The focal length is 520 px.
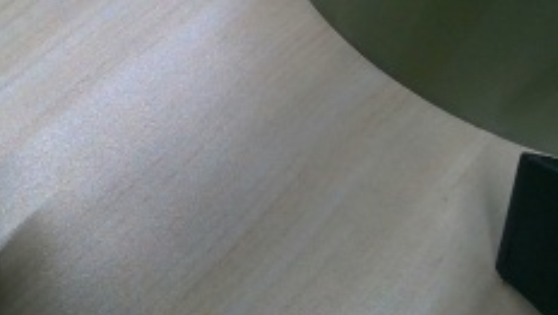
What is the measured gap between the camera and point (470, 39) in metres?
0.097

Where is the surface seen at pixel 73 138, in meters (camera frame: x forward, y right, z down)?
(0.103, -0.043, -0.004)

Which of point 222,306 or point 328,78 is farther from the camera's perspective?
point 328,78

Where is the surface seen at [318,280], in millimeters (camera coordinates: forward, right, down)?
(99, 7, 22)

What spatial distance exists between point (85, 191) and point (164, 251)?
0.066 ft

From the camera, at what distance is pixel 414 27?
104 mm

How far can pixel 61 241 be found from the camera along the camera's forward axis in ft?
0.310

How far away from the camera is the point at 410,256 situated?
0.103 metres

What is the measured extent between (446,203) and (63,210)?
75 millimetres

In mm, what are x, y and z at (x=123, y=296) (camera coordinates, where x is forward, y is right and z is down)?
(92, -28, 25)

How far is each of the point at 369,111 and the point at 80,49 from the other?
0.213 ft

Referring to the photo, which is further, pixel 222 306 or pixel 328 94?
pixel 328 94

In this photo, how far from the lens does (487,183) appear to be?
11.2 centimetres

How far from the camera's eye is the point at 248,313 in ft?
0.311

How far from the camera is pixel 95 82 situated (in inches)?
4.29

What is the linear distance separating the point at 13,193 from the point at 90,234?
0.018m

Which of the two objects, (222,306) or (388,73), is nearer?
(222,306)

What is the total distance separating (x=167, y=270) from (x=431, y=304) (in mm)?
48

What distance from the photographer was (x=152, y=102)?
10.9 cm

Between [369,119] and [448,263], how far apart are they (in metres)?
0.032

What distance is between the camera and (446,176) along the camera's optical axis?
0.111m
